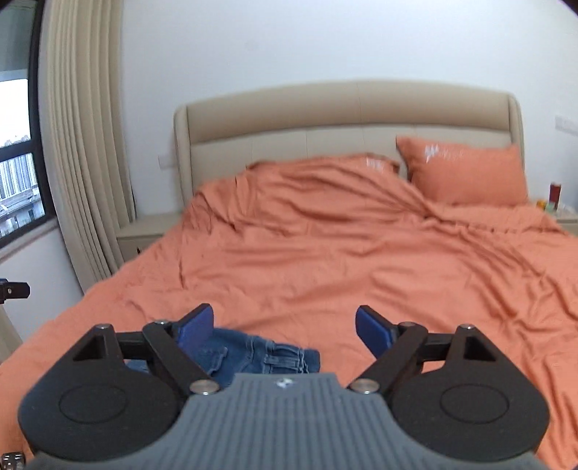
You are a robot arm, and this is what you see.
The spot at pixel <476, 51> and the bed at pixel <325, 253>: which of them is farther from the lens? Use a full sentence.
Measured from the camera, the farther of the spot at pixel <476, 51> and the bed at pixel <325, 253> is the spot at pixel <476, 51>.
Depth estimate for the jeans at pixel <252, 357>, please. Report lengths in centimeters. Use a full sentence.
In this image, the depth of the jeans at pixel <252, 357> is roughly 38.3 centimeters.
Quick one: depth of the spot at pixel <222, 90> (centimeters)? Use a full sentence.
Relative to the camera, the spot at pixel <222, 90> sits at a depth of 134.8 centimeters.
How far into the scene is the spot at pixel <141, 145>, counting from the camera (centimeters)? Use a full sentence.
In this image, the depth of the spot at pixel <141, 145> is roughly 155.5 centimeters.
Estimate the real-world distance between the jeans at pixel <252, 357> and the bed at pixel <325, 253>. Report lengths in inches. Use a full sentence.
The distance from the jeans at pixel <252, 357> to the bed at pixel <325, 253> is 16.2 inches.
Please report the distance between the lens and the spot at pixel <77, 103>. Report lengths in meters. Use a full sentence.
From where the picture was taken, the spot at pixel <77, 103> is about 0.986 meters away.
